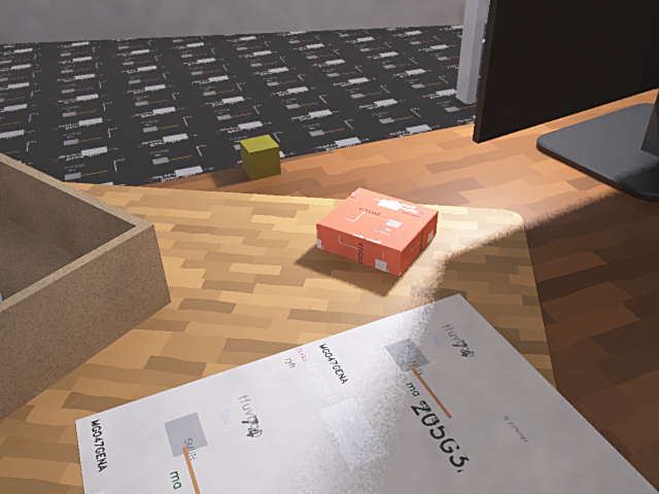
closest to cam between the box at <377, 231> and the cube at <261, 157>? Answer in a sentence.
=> The box is closest.
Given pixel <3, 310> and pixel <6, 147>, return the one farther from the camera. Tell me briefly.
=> Farther: pixel <6, 147>
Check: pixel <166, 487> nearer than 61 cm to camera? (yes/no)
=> Yes
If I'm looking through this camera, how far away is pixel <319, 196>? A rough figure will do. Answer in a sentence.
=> It's about 62 cm away.
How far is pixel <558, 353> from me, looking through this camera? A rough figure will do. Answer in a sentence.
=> It's about 43 cm away.
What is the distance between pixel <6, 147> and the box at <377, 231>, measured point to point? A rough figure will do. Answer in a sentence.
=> I'd say 241 cm.
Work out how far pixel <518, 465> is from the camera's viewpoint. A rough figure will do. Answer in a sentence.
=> It's roughly 35 cm from the lens.
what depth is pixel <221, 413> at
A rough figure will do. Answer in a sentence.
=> The camera is 39 cm from pixel <221, 413>.
